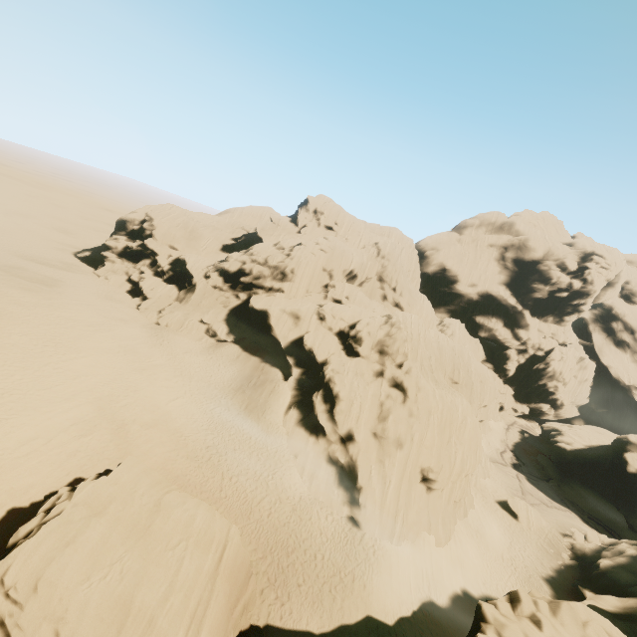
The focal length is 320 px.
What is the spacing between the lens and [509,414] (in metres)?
65.4

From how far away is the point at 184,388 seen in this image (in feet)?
104

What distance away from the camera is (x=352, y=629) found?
1764 cm

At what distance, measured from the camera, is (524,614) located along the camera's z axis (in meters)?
10.8

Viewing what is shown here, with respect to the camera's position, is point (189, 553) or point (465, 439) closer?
point (189, 553)

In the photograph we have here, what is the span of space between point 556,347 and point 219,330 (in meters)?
64.2

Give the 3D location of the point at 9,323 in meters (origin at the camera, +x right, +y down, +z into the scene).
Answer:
(-25.06, 0.44, 25.83)

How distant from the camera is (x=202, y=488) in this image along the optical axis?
21.8 meters

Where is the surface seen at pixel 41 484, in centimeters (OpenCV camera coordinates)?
(-1409, 842, 1619)

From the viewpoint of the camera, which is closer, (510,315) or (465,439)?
(465,439)

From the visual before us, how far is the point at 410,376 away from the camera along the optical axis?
1241 inches

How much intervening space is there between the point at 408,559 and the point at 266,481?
1152 cm

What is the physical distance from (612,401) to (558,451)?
118 ft

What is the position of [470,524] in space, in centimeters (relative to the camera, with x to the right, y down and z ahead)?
(1465, 1984, 3075)

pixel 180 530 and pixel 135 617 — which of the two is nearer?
pixel 135 617

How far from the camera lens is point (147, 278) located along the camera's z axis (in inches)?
2160

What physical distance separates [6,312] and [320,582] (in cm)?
3263

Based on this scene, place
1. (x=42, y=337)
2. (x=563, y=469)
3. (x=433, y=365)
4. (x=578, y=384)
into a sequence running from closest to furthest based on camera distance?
(x=42, y=337) < (x=433, y=365) < (x=563, y=469) < (x=578, y=384)

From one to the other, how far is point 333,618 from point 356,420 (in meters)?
13.6

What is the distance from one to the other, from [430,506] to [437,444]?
195 inches

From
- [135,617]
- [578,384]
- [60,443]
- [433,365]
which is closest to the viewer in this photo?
[135,617]

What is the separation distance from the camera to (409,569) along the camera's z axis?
72.7 ft

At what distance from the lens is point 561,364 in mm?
62438
